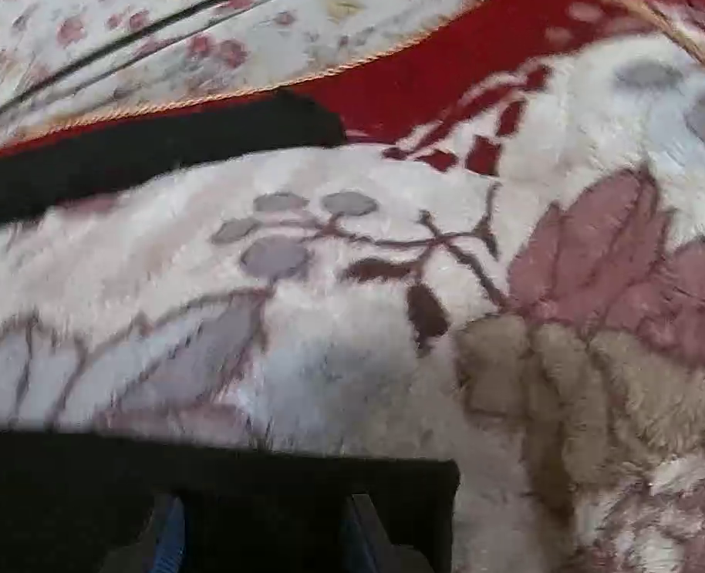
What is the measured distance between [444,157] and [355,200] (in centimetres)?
7.7

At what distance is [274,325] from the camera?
0.154m

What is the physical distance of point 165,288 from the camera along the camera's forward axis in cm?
17.1

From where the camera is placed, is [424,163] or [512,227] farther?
[424,163]

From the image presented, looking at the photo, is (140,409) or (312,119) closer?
(140,409)

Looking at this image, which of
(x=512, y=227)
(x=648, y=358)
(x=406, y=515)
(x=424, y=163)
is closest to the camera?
(x=406, y=515)

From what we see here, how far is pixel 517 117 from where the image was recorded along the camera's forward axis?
239 mm

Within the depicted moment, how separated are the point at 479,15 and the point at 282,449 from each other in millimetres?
323

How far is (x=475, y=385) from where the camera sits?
15.3cm

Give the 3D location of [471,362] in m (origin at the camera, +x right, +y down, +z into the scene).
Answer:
(0.042, 0.025, 0.161)

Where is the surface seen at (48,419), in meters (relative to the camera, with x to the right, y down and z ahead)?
(-0.094, 0.039, 0.123)

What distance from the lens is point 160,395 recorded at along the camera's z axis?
0.132m

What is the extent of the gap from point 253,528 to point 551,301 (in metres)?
0.138

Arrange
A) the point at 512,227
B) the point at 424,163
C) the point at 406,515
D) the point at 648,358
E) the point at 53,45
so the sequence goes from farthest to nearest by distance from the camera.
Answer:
the point at 53,45 → the point at 424,163 → the point at 512,227 → the point at 648,358 → the point at 406,515

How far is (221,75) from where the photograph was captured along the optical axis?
0.356m

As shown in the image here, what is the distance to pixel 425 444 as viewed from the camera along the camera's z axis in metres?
0.135

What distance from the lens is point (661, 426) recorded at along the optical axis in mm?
118

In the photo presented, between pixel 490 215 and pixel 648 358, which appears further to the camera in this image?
pixel 490 215

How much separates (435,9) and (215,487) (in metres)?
0.377

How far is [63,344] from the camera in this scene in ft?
0.496

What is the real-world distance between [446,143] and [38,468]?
0.863 ft

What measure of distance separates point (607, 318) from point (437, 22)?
28.5 cm

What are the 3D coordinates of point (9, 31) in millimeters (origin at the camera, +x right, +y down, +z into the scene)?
(-288, -261, 311)
